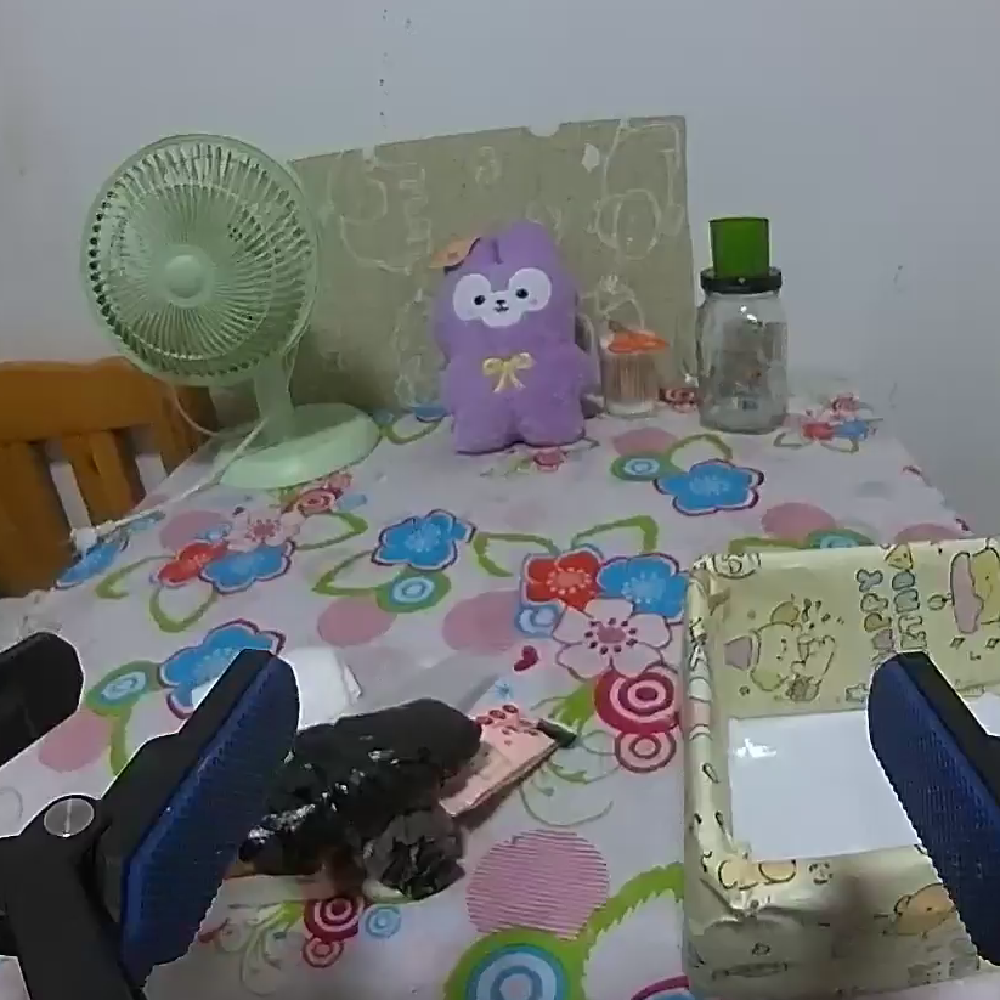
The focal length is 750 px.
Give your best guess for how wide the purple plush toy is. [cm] ~12.6cm.
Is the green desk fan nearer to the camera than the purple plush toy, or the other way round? The green desk fan.
